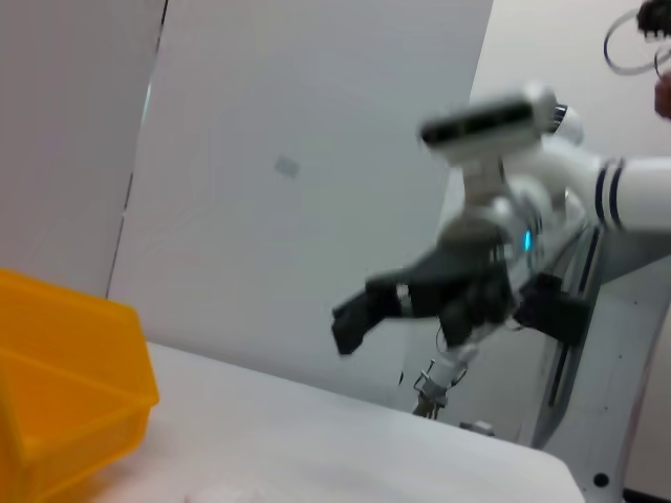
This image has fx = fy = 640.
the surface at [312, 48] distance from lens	80.1 cm
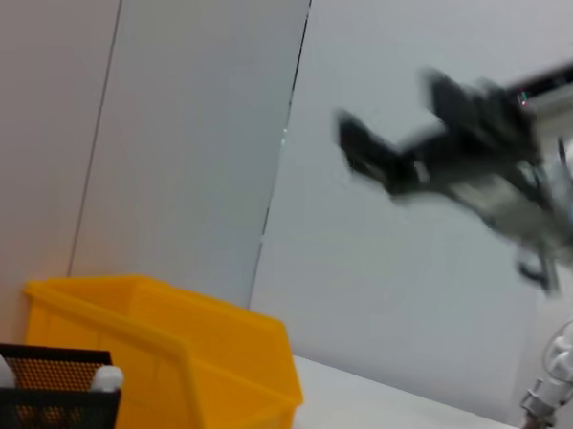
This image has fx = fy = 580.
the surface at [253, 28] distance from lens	76.7 cm
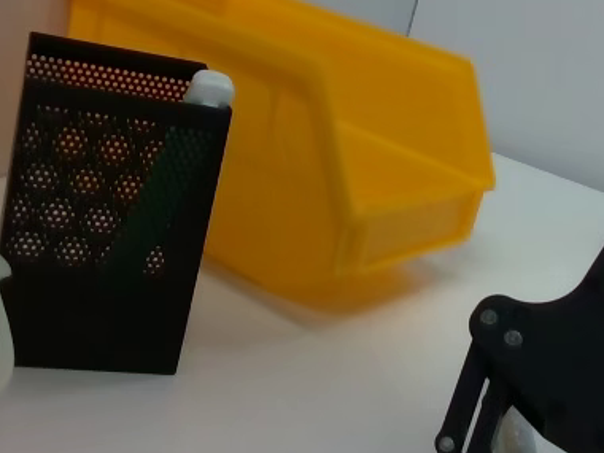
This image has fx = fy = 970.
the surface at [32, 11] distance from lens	51.7 cm
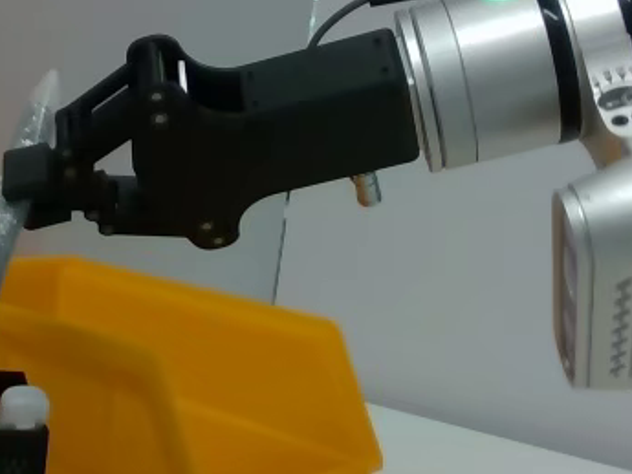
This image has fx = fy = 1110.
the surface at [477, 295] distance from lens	88.8 cm
